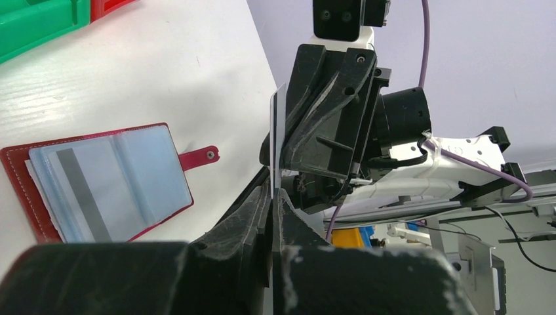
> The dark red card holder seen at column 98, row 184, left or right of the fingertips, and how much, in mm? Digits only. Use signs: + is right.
-151
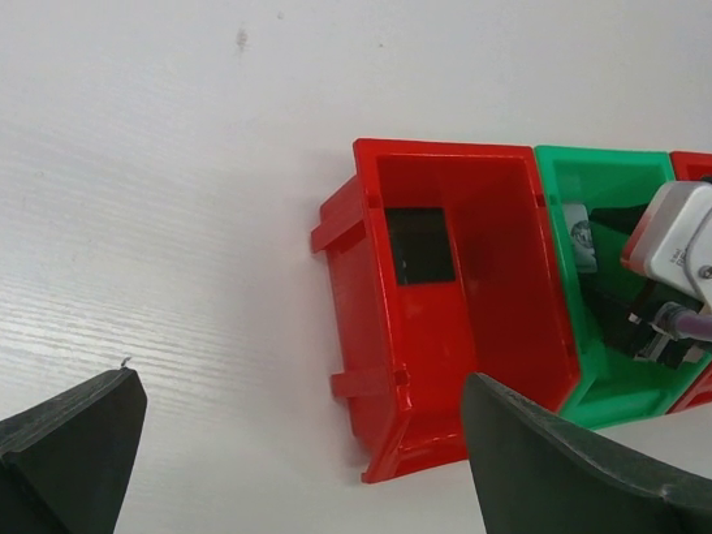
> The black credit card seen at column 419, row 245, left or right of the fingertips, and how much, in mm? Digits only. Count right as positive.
72
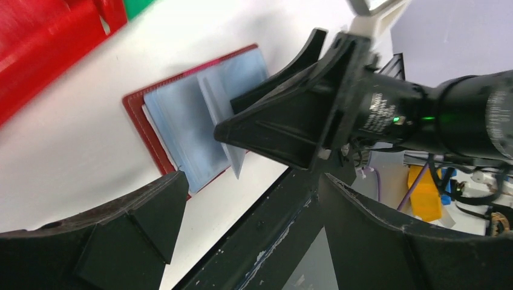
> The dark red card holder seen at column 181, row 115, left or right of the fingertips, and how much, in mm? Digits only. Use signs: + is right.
-64
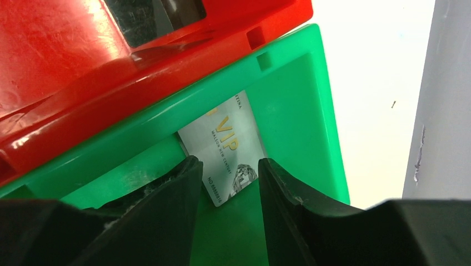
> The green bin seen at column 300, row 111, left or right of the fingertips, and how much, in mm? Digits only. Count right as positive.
39
